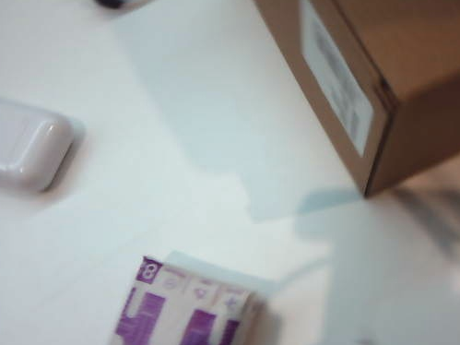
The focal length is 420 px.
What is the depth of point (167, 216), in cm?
21.5
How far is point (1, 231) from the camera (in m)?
0.221
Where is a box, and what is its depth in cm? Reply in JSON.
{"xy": [428, 63], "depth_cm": 12.9}
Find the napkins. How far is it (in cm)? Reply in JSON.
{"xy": [184, 340], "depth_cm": 16.1}
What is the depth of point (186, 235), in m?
0.211
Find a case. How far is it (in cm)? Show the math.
Pixel: (24, 145)
Edge pixels: (15, 186), (35, 107)
Apparent span = √((35 - 15)² + (186 - 107)²) = 81 px
True span ≈ 4.4 cm
Distance = focal length · true span / apparent span = 420 · 4.4 / 81 = 22.8 cm
